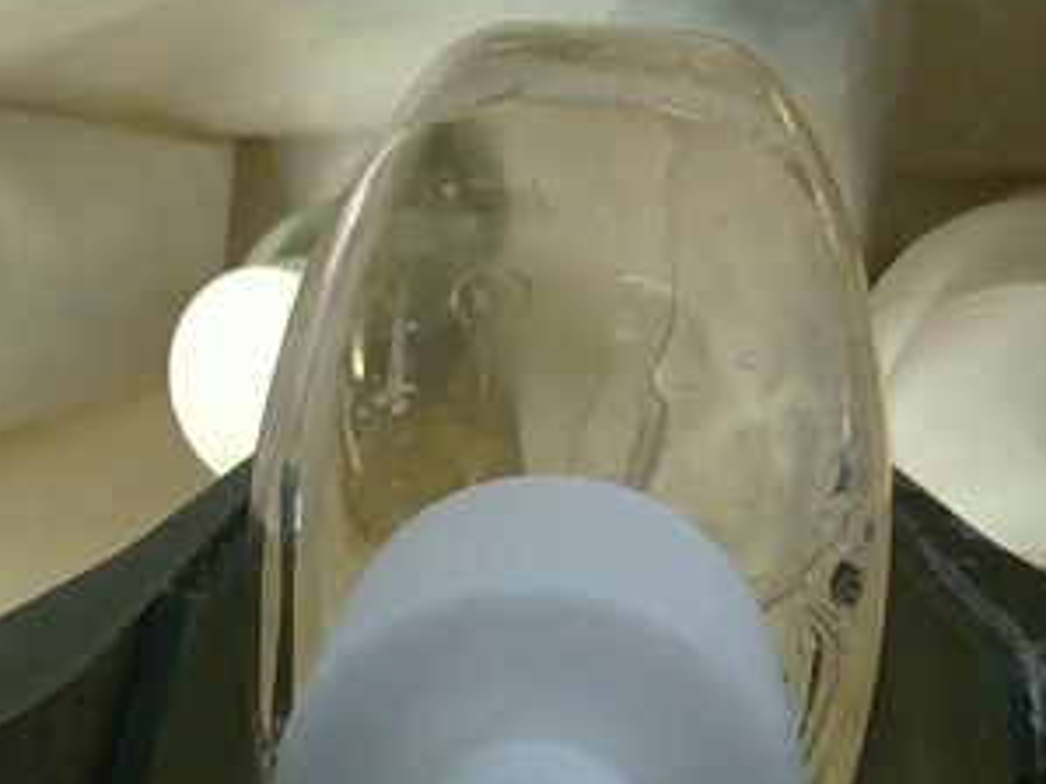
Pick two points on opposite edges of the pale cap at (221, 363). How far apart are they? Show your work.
True size ≈ 4.1 cm
Opposite edges: (196, 457), (248, 264)
Apparent size = √((248 - 196)² + (457 - 264)²) = 200 px
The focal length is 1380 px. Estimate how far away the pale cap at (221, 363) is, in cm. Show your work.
Distance from the camera = focal length · true size / apparent size = 1380 · 4.1 / 200 = 28.3 cm
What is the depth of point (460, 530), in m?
0.090
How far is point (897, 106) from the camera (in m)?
0.278
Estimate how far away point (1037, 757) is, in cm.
7.4
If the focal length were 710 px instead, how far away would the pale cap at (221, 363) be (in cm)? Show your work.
Distance from the camera = focal length · true size / apparent size = 710 · 4.1 / 200 = 14.6 cm
